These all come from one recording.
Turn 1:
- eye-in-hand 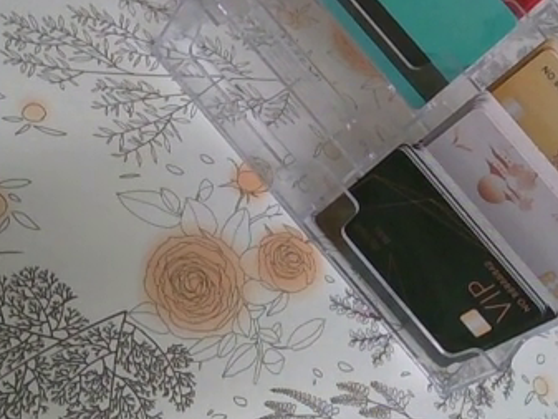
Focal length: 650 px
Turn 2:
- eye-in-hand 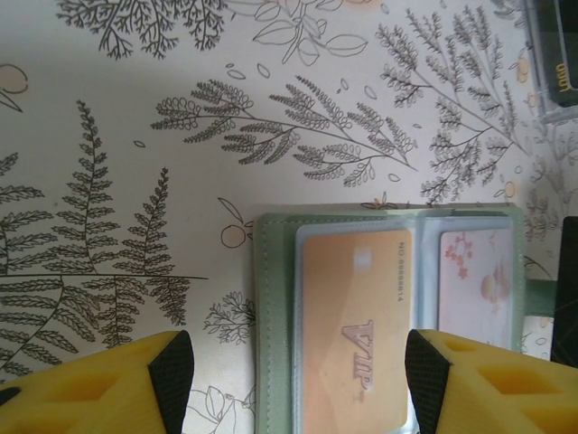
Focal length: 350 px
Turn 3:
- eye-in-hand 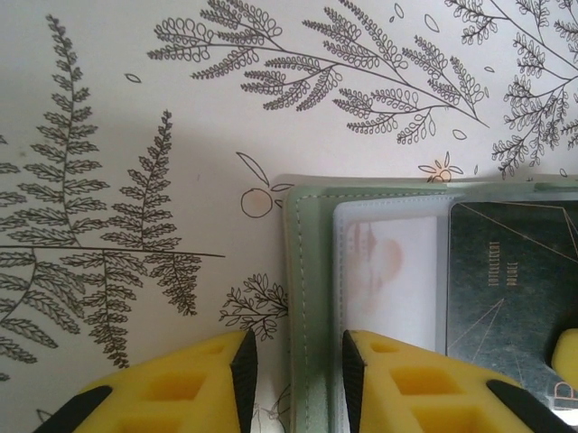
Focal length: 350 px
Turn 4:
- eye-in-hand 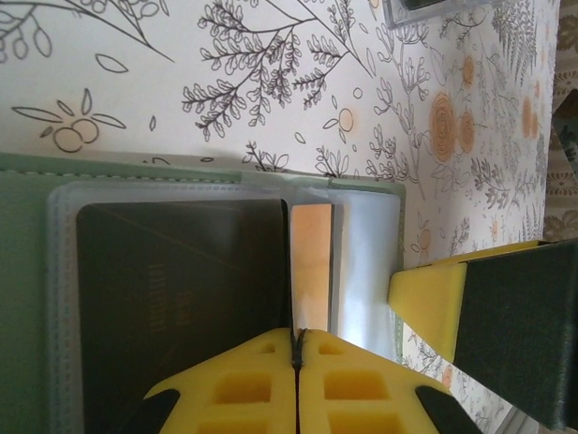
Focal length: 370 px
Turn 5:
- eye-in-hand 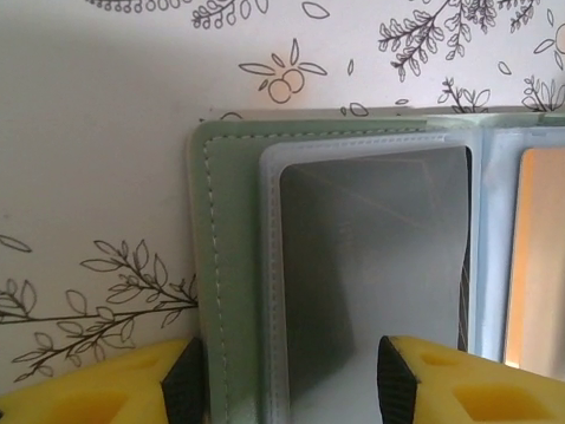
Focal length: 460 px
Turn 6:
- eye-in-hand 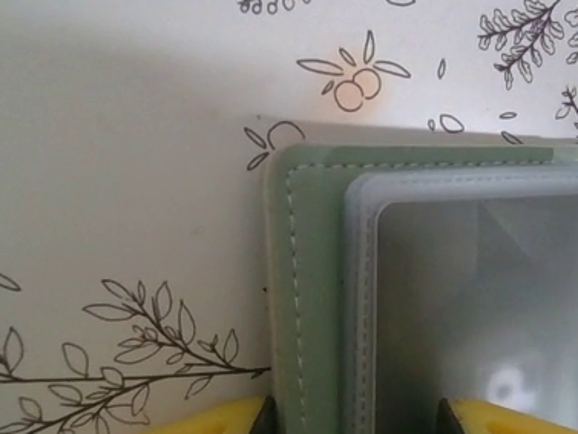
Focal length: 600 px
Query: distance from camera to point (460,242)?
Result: 9.3 centimeters
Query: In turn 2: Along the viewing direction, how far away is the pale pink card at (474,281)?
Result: 17.0 centimeters
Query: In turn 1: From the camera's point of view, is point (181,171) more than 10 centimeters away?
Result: yes
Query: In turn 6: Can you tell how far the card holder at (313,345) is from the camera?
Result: 8.9 centimeters
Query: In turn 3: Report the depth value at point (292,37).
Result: 9.4 centimeters
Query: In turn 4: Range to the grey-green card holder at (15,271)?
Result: 6.3 centimeters
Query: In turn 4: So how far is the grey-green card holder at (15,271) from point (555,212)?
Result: 61.7 centimeters
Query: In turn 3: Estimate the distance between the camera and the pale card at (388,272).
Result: 10.5 centimeters
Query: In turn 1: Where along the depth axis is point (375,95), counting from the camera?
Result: 33.3 centimeters
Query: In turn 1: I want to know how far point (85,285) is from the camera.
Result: 22.9 centimeters
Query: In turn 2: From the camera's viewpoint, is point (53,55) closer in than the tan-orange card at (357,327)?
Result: yes
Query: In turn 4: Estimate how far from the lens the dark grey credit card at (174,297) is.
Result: 8.1 centimeters
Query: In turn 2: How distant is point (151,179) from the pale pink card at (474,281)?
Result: 15.2 centimeters
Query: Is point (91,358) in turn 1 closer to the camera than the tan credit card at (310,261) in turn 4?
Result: no
